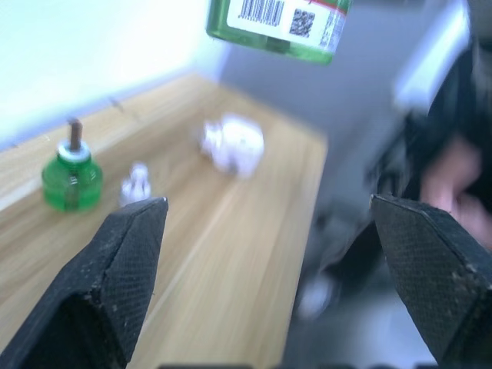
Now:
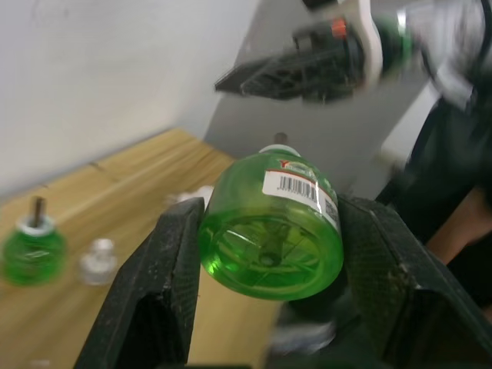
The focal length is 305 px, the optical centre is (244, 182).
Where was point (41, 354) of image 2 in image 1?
hidden
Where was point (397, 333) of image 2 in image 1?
on the gripper
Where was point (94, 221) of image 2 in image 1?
[123, 157]
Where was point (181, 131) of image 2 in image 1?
[197, 76]
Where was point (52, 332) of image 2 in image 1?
hidden
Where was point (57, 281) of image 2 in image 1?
[97, 209]
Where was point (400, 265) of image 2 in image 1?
on the gripper
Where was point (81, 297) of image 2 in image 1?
hidden
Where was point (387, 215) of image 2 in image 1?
on the gripper
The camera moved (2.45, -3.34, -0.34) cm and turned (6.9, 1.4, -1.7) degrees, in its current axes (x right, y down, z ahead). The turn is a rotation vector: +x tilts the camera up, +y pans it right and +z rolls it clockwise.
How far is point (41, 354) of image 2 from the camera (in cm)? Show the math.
Match in image 1: hidden, so can't triangulate
Estimated depth ≈ 20.8 cm
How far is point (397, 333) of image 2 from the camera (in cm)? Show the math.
Match in image 1: it moves with the camera, so can't triangulate
Estimated depth ≈ 6.3 cm
